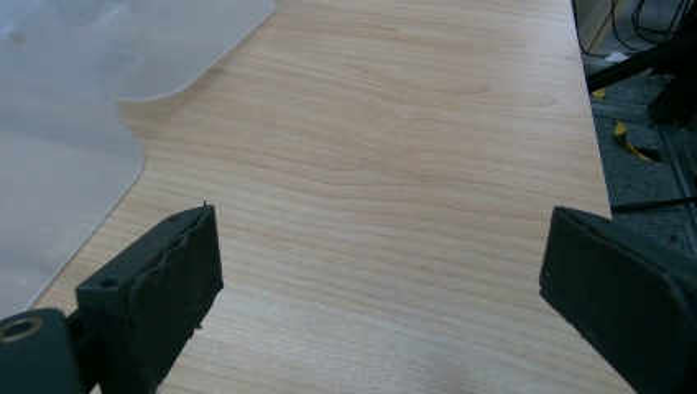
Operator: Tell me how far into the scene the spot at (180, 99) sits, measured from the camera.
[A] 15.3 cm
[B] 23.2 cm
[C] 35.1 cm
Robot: [B] 23.2 cm
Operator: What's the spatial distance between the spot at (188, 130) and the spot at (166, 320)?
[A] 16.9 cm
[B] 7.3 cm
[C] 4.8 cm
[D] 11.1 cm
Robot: [A] 16.9 cm
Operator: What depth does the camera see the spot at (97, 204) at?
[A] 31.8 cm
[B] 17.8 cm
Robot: [B] 17.8 cm
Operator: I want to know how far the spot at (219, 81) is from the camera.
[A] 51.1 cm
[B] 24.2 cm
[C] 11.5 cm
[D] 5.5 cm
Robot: [B] 24.2 cm
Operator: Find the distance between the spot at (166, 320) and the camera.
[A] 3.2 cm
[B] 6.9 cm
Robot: [B] 6.9 cm
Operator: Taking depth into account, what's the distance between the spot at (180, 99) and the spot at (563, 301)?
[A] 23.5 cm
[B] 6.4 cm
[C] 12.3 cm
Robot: [A] 23.5 cm
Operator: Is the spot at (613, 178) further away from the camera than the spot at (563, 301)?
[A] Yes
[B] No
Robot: [A] Yes
